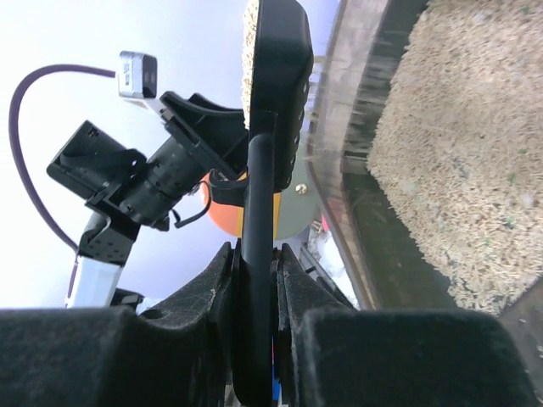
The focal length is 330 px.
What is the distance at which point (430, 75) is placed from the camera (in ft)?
1.014

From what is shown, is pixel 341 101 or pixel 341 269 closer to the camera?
pixel 341 101

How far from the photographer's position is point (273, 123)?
0.158m

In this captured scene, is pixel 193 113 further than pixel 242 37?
No

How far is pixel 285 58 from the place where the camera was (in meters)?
0.146

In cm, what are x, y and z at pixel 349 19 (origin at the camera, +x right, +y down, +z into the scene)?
(6.7, -16.6, 29.4)

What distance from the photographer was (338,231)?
12.78 inches

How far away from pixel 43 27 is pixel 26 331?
92.6 centimetres

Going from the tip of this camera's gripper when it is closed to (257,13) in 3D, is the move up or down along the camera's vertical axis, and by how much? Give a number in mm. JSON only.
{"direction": "up", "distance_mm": 111}

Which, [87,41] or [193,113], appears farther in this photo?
[87,41]

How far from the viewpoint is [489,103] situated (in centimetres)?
24.0

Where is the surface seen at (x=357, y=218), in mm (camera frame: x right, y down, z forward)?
(88, 13, 352)

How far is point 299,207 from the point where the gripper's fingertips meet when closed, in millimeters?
505

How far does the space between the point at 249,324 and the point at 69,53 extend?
0.859 meters

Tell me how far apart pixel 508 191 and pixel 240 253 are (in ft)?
0.635

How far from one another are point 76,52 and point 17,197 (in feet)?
1.193

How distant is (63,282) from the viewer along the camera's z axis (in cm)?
81.2

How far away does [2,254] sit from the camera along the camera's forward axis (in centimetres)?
78.7

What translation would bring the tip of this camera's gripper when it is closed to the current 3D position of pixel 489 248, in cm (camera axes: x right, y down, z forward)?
(15.9, 1.0, 8.5)

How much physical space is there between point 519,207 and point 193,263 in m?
0.756

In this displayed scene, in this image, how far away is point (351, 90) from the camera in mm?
356

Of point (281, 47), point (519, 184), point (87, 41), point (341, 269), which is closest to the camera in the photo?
point (281, 47)

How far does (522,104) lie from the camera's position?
8.30 inches

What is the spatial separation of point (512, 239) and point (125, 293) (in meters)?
0.573

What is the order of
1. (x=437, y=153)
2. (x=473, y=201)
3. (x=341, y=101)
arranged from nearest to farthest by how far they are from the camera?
(x=473, y=201) < (x=437, y=153) < (x=341, y=101)

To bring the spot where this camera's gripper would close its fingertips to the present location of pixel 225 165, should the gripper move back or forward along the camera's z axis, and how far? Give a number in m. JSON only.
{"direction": "forward", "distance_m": 0.179}

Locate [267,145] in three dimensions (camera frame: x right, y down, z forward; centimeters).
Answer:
(-0.3, -2.8, 15.4)
